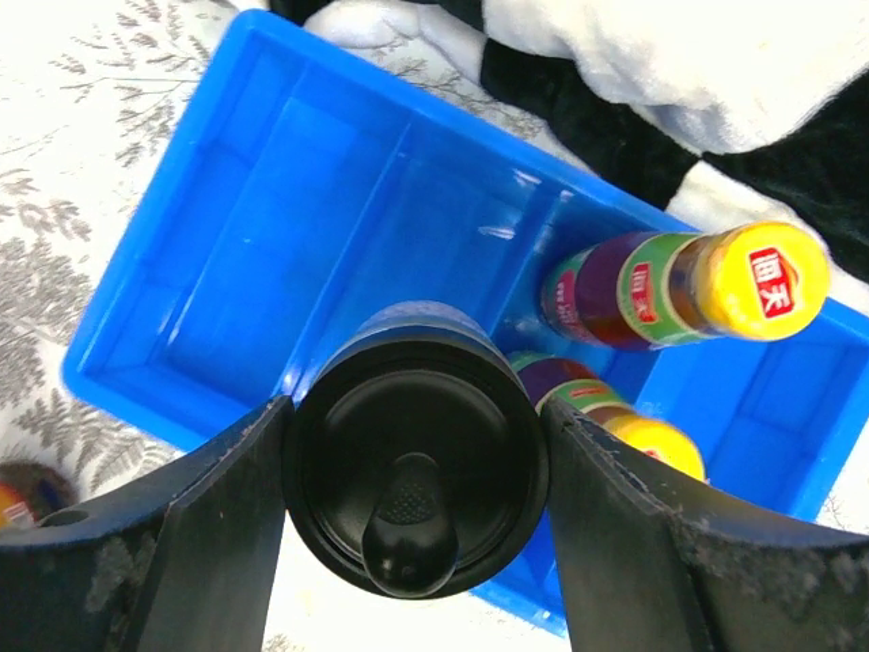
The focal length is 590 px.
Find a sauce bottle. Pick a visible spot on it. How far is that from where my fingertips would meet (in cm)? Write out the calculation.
Where the fingertips would meet: pixel (416, 405), depth ~ 14.9 cm
Sauce bottle: pixel (656, 291), depth ~ 19.8 cm
Forward = object depth - fingertip depth = 19.8 - 14.9 = 4.9 cm
Right of the fingertips ~ 8.1 cm
Down from the fingertips ~ -3.2 cm
Straight-line distance = sqrt(forward**2 + right**2 + down**2) = sqrt(4.9**2 + 8.1**2 + (-3.2)**2) = 10.0 cm
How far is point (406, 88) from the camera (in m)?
0.269
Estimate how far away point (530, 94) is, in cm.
33.7
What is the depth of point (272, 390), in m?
0.350
